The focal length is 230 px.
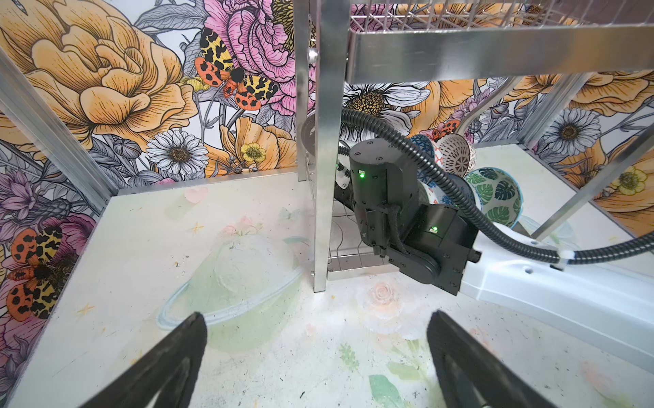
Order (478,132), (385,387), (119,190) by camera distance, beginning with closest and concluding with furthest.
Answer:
1. (385,387)
2. (119,190)
3. (478,132)

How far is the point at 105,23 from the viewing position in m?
0.364

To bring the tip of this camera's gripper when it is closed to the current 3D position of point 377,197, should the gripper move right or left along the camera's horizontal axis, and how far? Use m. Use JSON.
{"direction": "right", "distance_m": 0.063}

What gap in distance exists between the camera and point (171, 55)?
1.349ft

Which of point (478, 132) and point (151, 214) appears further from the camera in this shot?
point (478, 132)

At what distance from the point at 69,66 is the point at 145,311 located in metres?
0.411

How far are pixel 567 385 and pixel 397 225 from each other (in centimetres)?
35.7

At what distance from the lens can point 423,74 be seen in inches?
6.54

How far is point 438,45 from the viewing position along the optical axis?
6.05 inches

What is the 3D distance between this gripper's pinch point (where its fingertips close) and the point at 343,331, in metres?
0.305

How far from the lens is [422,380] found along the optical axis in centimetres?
32.1

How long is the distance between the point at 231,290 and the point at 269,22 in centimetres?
44.6

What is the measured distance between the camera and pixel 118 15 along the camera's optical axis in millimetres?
361

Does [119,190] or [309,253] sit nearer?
[309,253]

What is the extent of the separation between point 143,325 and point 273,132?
421 mm

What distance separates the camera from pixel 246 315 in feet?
1.223

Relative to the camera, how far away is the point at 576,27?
6.29 inches

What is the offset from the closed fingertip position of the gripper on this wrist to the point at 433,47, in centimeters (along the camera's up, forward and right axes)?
(14.5, 6.0, 7.8)

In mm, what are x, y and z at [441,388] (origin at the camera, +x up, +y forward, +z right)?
(-69, 89, 48)

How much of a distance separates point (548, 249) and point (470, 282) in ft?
0.213

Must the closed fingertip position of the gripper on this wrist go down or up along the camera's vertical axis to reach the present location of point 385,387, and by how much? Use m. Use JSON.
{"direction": "down", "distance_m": 0.195}

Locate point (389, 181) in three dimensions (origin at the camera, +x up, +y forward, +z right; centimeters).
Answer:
(1.4, 22.7, 7.0)

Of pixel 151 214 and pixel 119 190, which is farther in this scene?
pixel 119 190

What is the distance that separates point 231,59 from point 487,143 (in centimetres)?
77.1

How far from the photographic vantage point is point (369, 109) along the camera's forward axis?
56.6cm

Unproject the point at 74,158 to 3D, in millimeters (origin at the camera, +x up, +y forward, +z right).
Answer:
(73, 473, -505)

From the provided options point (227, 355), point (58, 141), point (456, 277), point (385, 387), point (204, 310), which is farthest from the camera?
point (58, 141)
